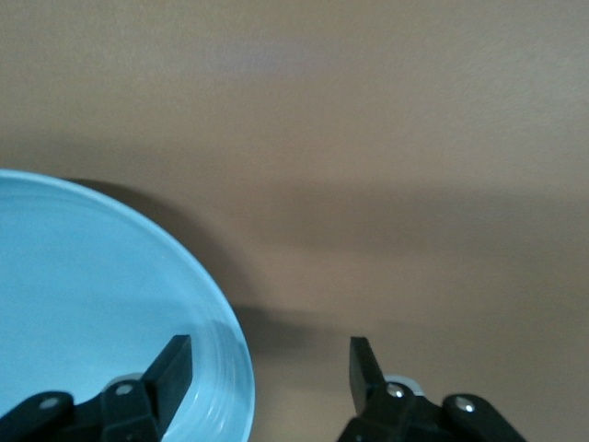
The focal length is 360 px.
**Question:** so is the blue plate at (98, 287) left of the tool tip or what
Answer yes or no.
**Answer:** Yes

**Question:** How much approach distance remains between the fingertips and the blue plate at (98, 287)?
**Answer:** About 1.3 centimetres

